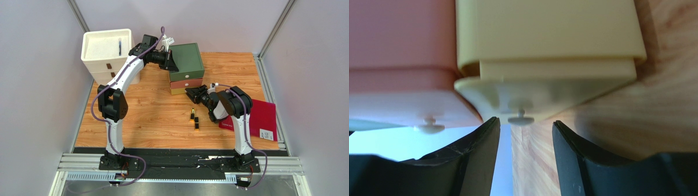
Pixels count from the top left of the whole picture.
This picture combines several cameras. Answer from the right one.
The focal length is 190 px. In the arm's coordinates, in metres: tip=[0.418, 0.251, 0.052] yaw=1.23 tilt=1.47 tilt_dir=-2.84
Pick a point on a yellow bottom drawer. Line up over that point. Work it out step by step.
Yellow bottom drawer: at (547, 35)
Where the gripper would land: (572, 124)
Offset right in the image ≈ 0.082 m (measured parallel to the ground, though from here the point appears left of the landing spot)
Offset up in the image ≈ 0.040 m
Image right, in the arm's axes = (cos(yaw), sin(yaw)) = (cos(1.23), sin(1.23)) = (0.334, 0.942)
Image up, in the arm's axes = (-sin(yaw), cos(yaw)) = (-0.942, 0.334)
Move = offset right * image right + offset up * image up = 0.082 * (0.334, 0.942) + 0.040 * (-0.942, 0.334) = (-0.010, 0.091) m
Goal = tip + move = (0.418, 0.251) + (-0.010, 0.091) = (0.408, 0.342) m
Length of the move = sqrt((-0.010)^2 + 0.091^2) = 0.092 m
Lined up already (within 0.02 m)? 0.092 >= 0.02, so no
